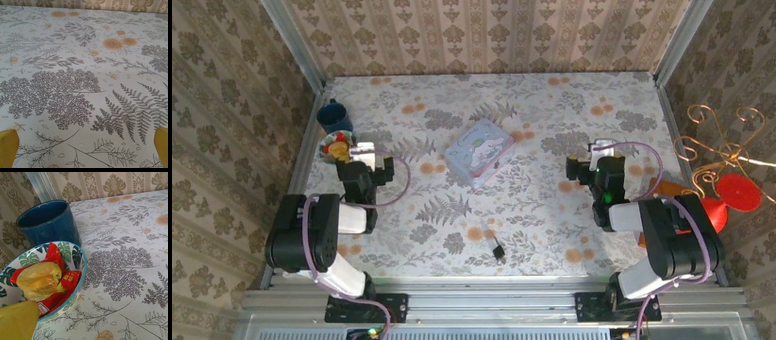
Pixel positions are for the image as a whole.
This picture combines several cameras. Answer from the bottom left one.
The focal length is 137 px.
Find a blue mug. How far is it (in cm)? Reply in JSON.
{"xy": [48, 222], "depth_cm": 19.2}
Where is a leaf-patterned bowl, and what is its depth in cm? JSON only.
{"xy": [77, 254], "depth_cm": 18.8}
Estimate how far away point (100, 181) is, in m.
0.408
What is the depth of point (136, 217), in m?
0.310
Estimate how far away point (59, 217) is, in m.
0.198
